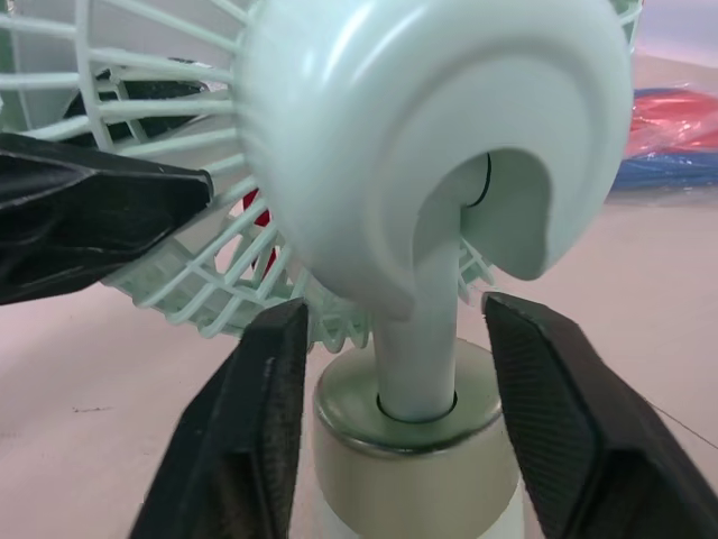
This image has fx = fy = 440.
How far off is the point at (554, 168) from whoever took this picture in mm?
The point at (554, 168) lies at roughly 62 millimetres from the camera.
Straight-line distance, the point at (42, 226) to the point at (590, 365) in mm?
The direct distance between the point at (42, 226) and the point at (590, 365) works out to 86 millimetres.
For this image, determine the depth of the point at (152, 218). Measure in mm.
In camera coordinates, the point at (152, 218) has a depth of 74 millimetres.
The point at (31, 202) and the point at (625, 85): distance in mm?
The actual distance between the point at (31, 202) and the point at (625, 85) is close to 86 millimetres.
